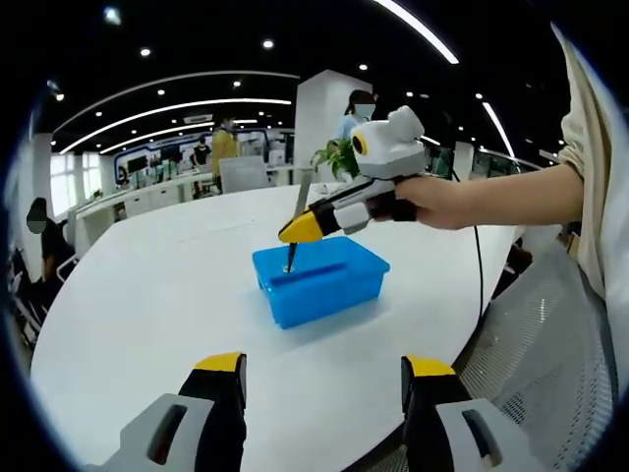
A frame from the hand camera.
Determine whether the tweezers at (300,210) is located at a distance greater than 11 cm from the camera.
yes
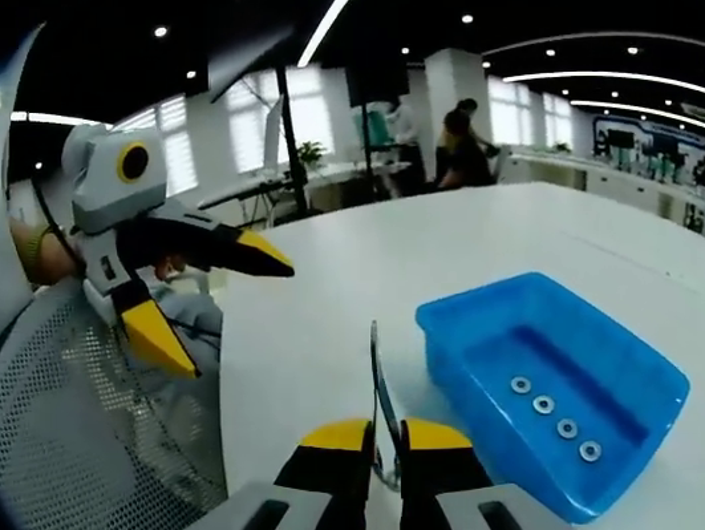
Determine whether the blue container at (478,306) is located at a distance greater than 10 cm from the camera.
yes
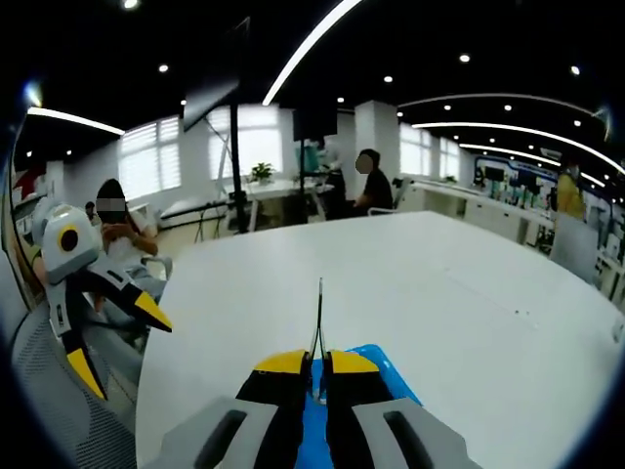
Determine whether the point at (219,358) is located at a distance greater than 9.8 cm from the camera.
yes
